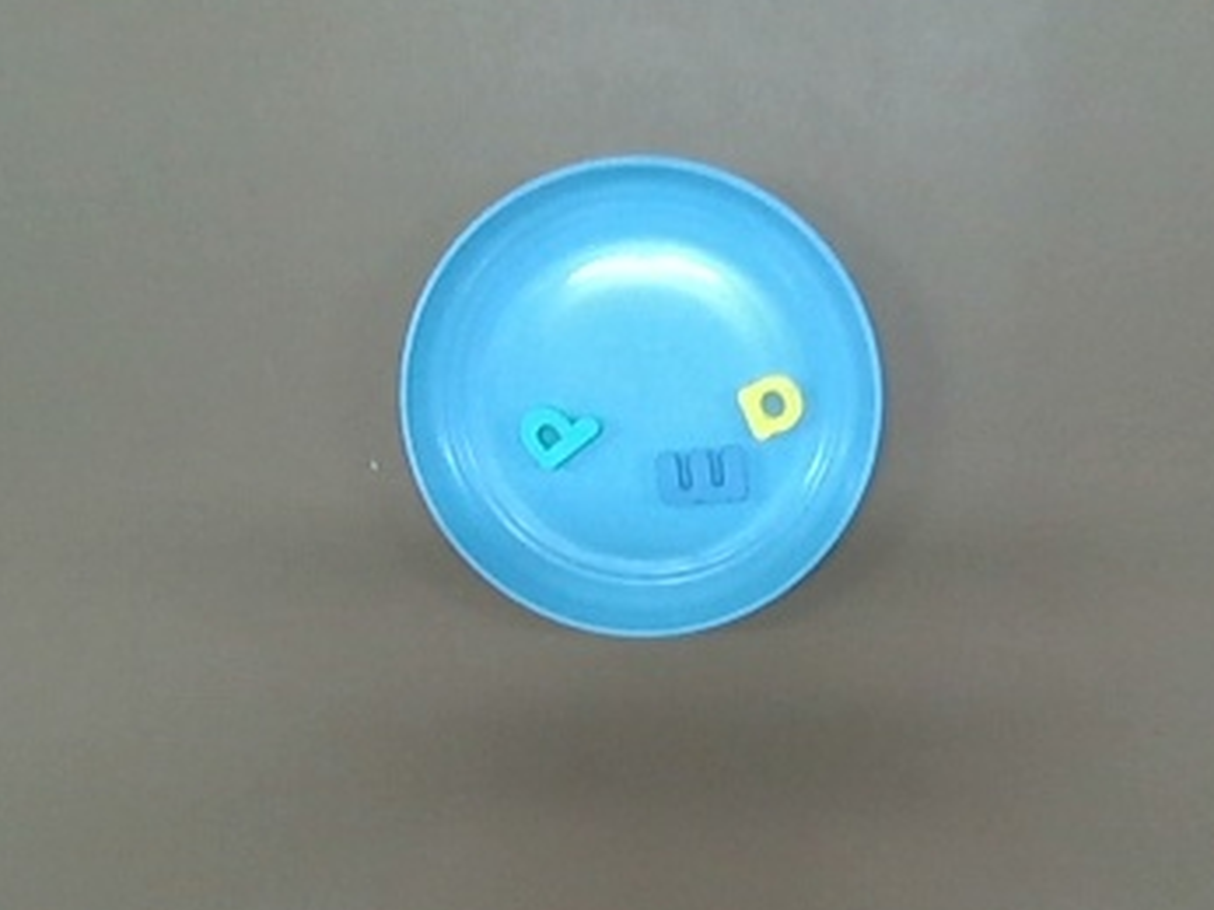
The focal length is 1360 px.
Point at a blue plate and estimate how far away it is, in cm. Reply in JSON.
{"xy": [641, 355], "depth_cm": 57.0}
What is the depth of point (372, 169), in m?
0.560
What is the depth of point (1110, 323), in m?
0.571
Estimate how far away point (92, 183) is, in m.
0.562
